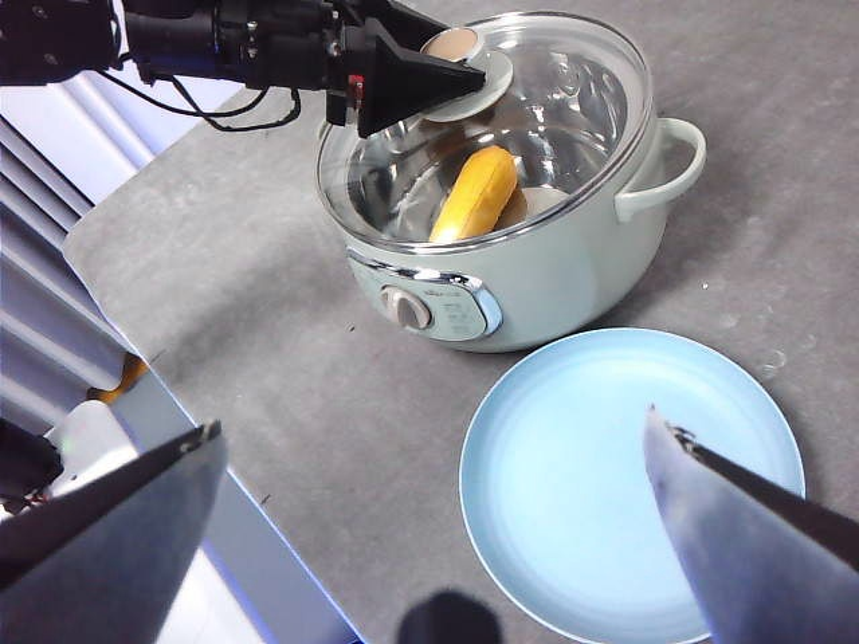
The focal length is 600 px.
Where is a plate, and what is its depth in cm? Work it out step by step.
Pixel: (631, 470)
Endpoints: (530, 614), (711, 348)
Size in the image = √((711 - 530)² + (614 - 348)²) = 322 px
Real size ≈ 20.1 cm
Distance = focal length · real size / size in the image = 600 · 20.1 / 322 = 37.5 cm
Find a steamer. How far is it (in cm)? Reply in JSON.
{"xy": [565, 269], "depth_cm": 38.5}
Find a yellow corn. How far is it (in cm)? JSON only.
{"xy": [471, 195], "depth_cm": 46.5}
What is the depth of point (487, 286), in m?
0.383
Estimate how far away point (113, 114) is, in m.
1.342
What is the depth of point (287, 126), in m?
0.777
